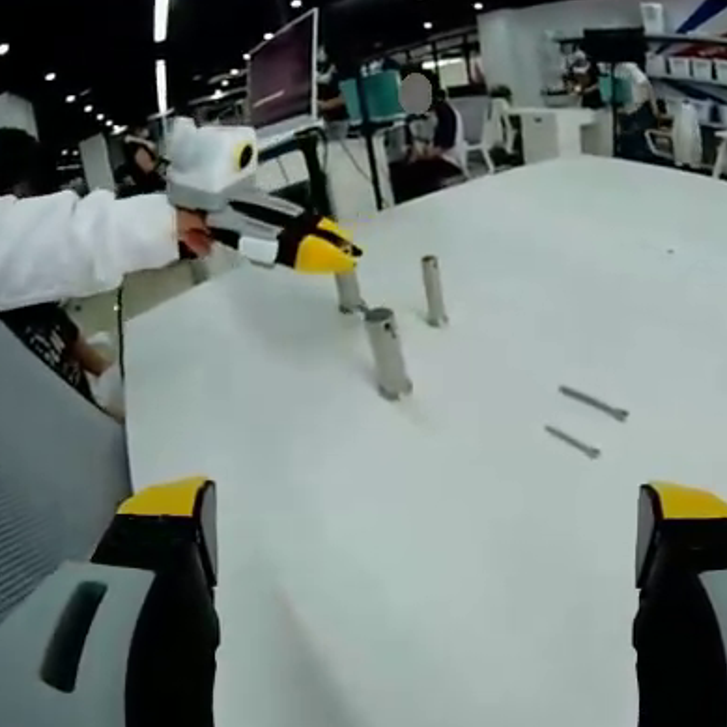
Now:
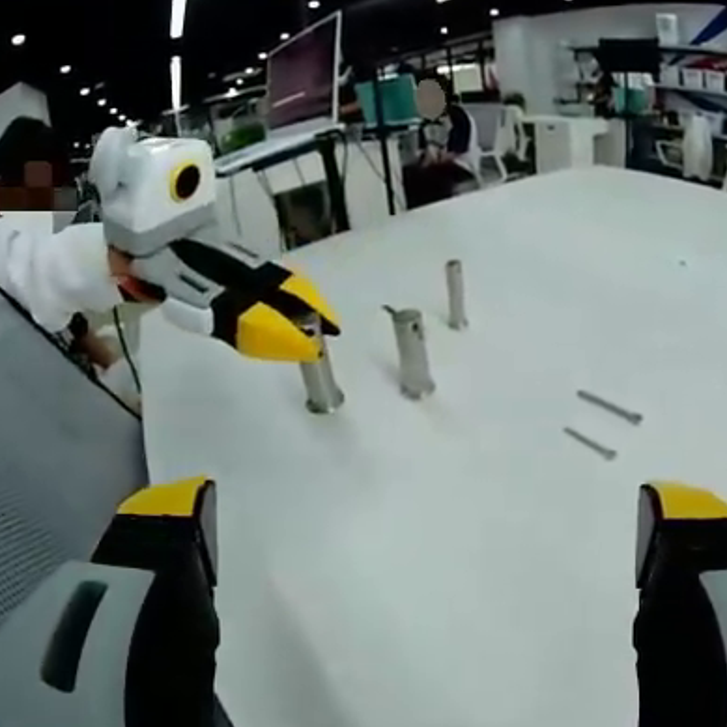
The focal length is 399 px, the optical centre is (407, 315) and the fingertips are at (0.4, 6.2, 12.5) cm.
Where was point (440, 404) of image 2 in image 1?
[418, 403]
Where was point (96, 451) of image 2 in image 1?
[81, 458]
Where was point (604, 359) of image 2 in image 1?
[589, 353]
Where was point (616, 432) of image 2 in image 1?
[601, 429]
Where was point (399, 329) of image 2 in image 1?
[372, 328]
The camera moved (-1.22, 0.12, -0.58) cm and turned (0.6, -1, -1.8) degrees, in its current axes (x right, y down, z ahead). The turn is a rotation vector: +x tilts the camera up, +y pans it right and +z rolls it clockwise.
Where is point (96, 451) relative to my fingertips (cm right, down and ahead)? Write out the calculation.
In image 1: (81, 458)
Lens distortion: too large to triangulate
Estimated depth ≈ 21.9 cm
Right of the camera ≈ -23.4 cm
Down from the camera ≈ 10.3 cm
Offset = (right, down, depth) - fingertips = (-23.4, 10.3, 21.9) - (0.4, 6.2, 12.5) = (-23.8, 4.1, 9.4) cm
Between the fingers? no
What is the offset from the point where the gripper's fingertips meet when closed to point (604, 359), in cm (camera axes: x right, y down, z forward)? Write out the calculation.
In image 1: (589, 353)
Lens distortion: too large to triangulate
Estimated depth ≈ 29.1 cm
Right of the camera ≈ 15.8 cm
Down from the camera ≈ 3.6 cm
Offset = (right, down, depth) - fingertips = (15.8, 3.6, 29.1) - (0.4, 6.2, 12.5) = (15.4, -2.6, 16.6) cm
Between the fingers? no
